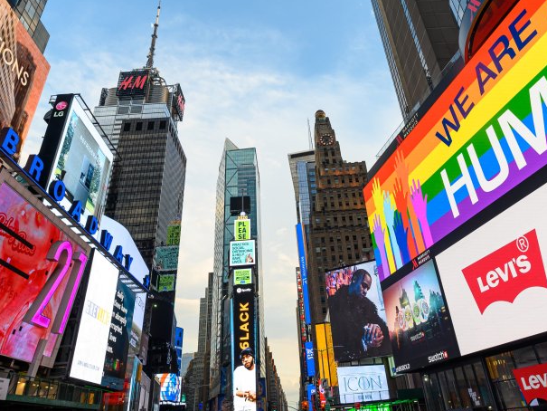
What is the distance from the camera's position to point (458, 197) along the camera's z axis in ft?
90.1

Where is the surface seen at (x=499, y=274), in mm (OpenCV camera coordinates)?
(13495, 3959, 23819)

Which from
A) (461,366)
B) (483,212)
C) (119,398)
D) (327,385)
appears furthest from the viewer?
(327,385)

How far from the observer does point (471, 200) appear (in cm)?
2621

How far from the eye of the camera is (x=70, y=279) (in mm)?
33141

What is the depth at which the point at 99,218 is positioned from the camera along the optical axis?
136 feet

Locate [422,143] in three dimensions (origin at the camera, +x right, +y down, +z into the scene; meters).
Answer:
(12.04, -5.10, 31.38)

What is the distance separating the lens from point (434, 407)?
35849 millimetres

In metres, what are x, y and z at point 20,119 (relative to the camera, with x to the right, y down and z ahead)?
(-17.94, -6.35, 29.15)

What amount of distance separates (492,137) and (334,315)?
3667 cm

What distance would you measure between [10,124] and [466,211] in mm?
31421

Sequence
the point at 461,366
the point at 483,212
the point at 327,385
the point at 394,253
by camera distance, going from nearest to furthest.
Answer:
the point at 483,212
the point at 461,366
the point at 394,253
the point at 327,385

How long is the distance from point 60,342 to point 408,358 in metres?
28.6

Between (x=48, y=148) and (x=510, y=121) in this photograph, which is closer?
(x=510, y=121)

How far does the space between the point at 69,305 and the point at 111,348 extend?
1331cm

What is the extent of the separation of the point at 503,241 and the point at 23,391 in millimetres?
26029

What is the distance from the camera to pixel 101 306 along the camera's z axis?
39.2m

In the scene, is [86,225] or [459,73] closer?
[459,73]

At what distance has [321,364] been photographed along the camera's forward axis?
272 ft

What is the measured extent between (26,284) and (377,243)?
30.0 meters

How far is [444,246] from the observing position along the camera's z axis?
96.8 ft

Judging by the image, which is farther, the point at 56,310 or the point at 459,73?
the point at 56,310

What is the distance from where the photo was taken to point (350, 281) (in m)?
54.0
